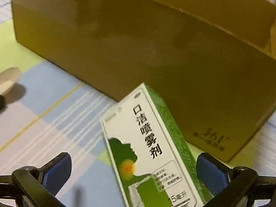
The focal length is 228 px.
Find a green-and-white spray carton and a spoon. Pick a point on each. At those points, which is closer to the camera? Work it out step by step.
Green-and-white spray carton: at (150, 150), depth ≈ 16.1 cm
Spoon: at (9, 78), depth ≈ 22.7 cm
Compare the depths: 16.1 < 22.7
Closer to the camera: green-and-white spray carton
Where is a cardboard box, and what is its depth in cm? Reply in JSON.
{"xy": [150, 37], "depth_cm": 18.0}
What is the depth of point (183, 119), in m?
0.214
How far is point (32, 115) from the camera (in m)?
0.220
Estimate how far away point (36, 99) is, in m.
0.236
